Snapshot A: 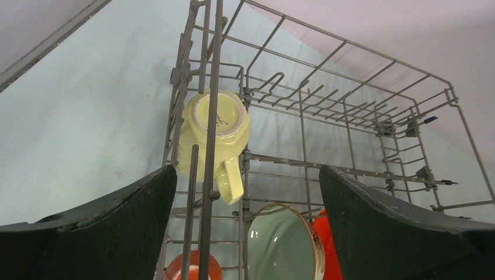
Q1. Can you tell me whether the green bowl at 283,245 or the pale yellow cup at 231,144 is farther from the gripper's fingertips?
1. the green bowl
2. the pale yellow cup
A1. 1

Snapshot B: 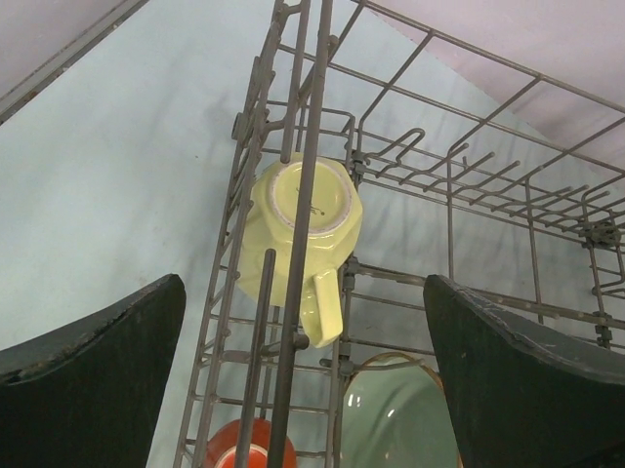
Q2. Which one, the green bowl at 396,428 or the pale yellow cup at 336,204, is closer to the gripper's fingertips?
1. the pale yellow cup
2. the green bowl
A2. 1

